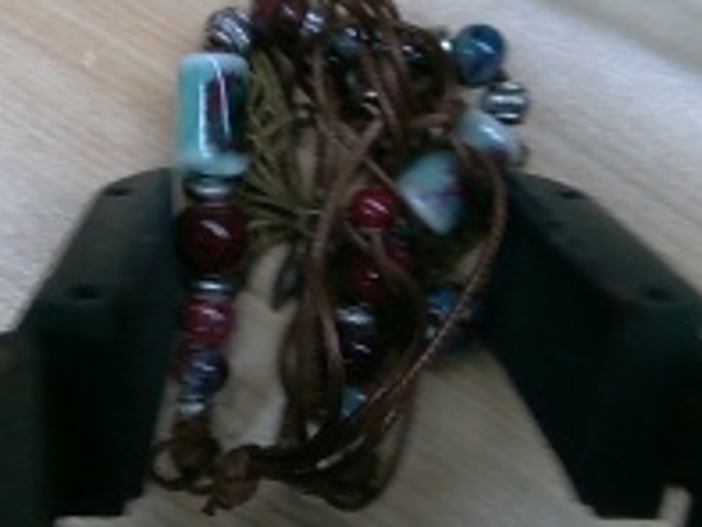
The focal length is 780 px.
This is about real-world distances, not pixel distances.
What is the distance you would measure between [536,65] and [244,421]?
0.212 ft

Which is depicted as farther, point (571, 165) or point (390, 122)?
point (571, 165)

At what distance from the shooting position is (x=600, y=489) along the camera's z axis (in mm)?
78

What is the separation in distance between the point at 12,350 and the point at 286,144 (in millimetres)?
39

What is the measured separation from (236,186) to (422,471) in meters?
0.052

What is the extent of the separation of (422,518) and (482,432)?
0.015m

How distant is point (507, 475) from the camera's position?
117 millimetres

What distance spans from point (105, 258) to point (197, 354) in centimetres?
2.2

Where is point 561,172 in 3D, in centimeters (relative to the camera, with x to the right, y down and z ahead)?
(2.9, -1.3, 11.3)

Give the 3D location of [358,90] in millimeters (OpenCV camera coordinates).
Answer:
(1, -20, 89)

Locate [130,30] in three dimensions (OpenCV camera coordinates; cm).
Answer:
(-3.1, -3.3, 10.4)

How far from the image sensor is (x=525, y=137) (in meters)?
0.111

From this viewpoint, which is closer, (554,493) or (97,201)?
(97,201)

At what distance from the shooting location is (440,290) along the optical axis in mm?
91

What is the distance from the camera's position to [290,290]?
9.3 centimetres

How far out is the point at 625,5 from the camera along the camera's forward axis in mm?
111

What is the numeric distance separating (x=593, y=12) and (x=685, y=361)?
5.9 cm

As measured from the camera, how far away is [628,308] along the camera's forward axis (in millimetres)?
70

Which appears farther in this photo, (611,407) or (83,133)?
(83,133)

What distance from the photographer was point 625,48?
0.112 metres

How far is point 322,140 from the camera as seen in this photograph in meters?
0.089
